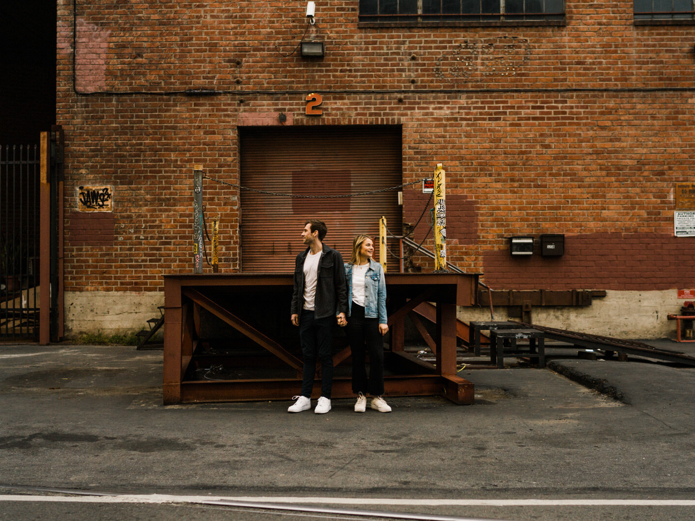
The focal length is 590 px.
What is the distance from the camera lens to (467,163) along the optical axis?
11.4 meters

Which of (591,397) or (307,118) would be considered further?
(307,118)

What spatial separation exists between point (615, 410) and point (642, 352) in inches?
118

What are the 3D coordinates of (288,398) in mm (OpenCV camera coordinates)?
(-665, 1555, 6635)

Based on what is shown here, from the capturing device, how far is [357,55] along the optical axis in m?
11.4

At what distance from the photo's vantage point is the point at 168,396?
638cm

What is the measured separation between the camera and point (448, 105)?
449 inches

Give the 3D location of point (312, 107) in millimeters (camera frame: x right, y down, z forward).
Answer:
(-670, -2952, 11389)

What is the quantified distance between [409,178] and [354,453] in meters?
7.61

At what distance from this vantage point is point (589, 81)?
37.4 feet

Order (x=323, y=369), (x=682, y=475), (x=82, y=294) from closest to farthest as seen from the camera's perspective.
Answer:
1. (x=682, y=475)
2. (x=323, y=369)
3. (x=82, y=294)

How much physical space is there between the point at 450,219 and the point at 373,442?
7.07 m

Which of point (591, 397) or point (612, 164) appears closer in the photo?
point (591, 397)

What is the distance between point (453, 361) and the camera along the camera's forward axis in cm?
688

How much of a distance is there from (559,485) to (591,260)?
326 inches

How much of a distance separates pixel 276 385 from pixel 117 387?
218 cm

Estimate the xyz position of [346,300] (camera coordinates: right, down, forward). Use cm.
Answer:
(-2, 40, 602)

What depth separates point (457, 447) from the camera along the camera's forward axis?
4721 millimetres

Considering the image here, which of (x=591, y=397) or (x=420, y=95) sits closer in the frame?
(x=591, y=397)

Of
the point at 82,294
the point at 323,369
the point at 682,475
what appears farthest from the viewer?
the point at 82,294

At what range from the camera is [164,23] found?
37.5ft

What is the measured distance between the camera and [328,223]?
11796 mm

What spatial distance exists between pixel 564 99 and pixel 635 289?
153 inches
